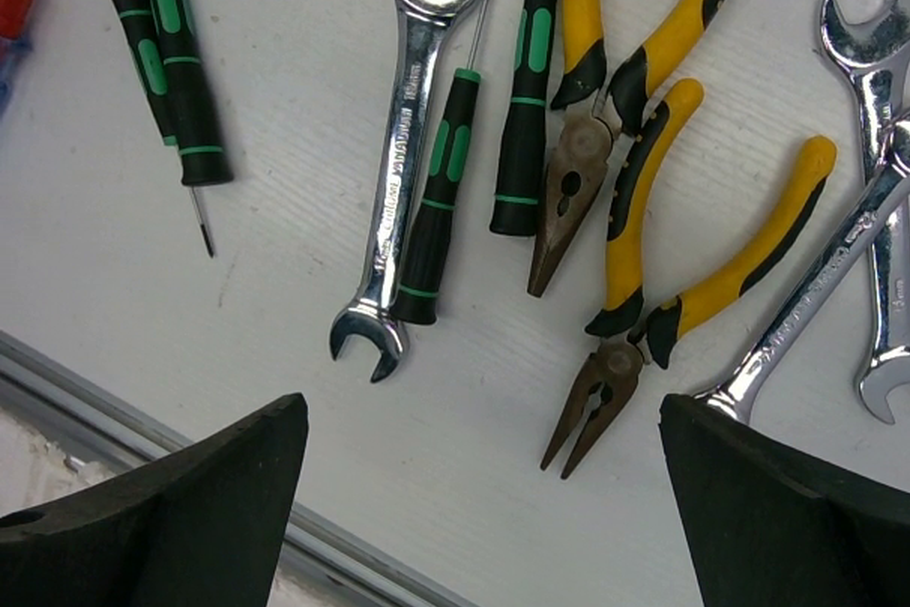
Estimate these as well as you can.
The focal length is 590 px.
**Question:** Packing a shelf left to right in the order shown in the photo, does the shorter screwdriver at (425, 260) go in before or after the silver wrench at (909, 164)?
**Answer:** before

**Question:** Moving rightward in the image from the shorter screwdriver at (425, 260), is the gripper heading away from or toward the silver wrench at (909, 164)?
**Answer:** toward

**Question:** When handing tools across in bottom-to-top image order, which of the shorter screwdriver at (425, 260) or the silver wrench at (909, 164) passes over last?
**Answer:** the silver wrench

